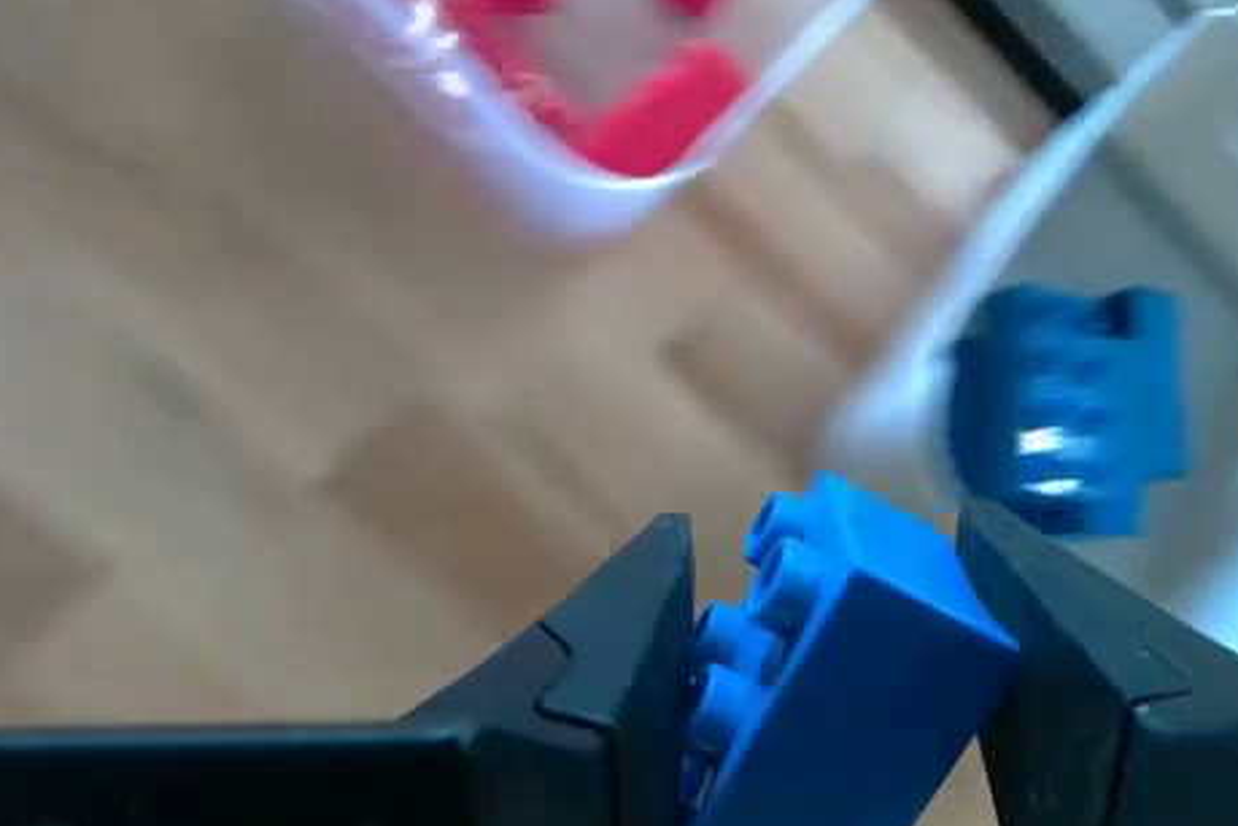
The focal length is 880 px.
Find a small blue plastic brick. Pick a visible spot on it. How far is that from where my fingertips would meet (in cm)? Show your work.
Where the fingertips would meet: at (818, 546), depth ~ 10.9 cm
Small blue plastic brick: at (840, 651), depth ~ 7.9 cm
Ahead = object depth - fingertip depth = 7.9 - 10.9 = -3.0 cm
Right of the fingertips ~ -0.1 cm
Down from the fingertips ~ 0.5 cm
Distance = sqrt(ahead**2 + right**2 + down**2) = sqrt((-3.0)**2 + (-0.1)**2 + 0.5**2) = 3.0 cm
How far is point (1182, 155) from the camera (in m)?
0.317
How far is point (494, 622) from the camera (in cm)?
24.2
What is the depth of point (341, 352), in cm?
24.0
